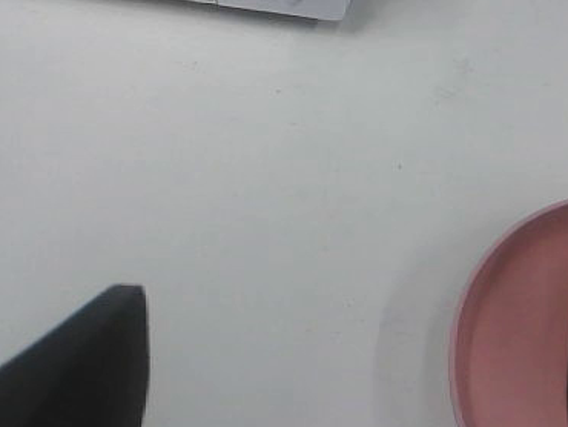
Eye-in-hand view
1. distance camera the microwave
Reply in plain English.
I can't tell, because I don't see any microwave.
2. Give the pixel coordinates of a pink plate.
<528, 374>
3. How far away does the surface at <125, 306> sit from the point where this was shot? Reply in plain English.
The surface at <125, 306> sits 10.9 cm from the camera.
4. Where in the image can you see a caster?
I'd need a view that shows the caster, and this one doesn't.
